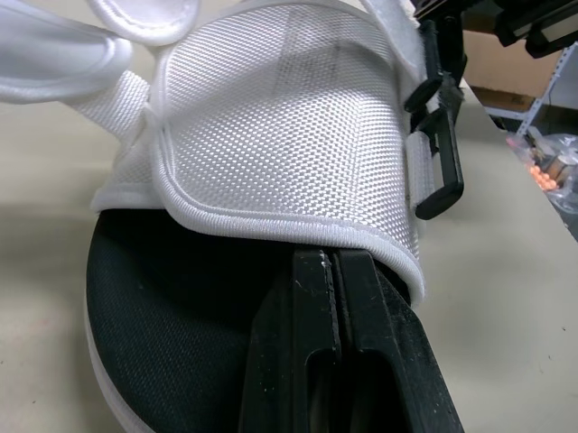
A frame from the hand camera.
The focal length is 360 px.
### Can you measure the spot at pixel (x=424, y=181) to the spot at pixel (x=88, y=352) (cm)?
about 10.6 cm

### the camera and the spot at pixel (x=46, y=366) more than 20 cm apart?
no

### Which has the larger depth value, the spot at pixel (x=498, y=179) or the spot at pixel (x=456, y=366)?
the spot at pixel (x=498, y=179)

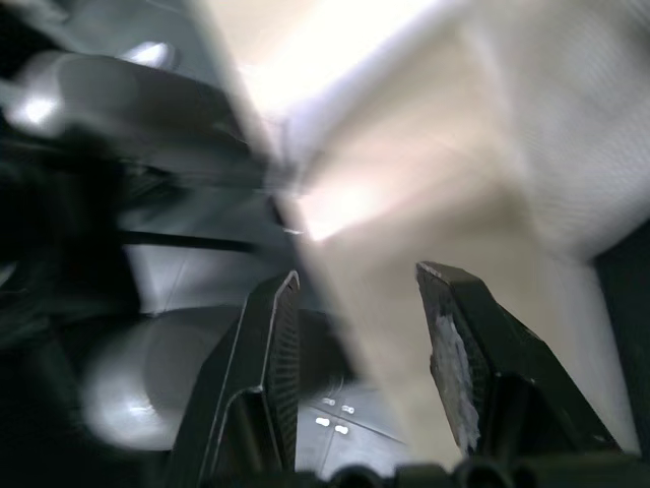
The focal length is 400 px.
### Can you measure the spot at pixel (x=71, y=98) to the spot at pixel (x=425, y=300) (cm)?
about 34.1 cm

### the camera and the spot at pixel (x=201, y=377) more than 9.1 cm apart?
no

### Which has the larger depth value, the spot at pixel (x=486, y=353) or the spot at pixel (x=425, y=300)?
the spot at pixel (x=425, y=300)

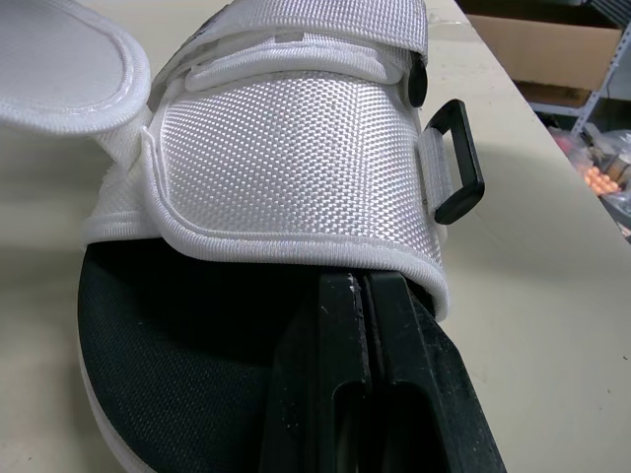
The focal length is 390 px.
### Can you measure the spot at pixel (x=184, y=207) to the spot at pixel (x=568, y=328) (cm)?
about 11.6 cm

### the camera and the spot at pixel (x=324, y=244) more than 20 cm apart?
no

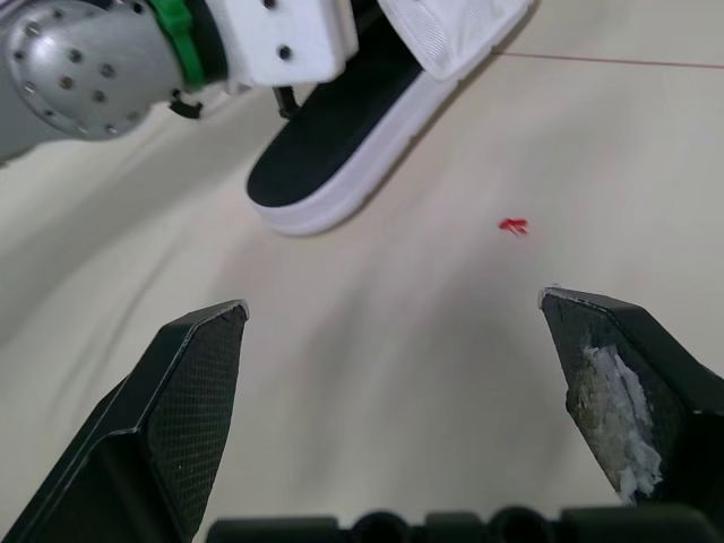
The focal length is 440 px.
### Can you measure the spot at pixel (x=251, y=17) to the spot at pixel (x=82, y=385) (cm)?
about 20.9 cm

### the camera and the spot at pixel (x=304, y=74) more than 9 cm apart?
yes

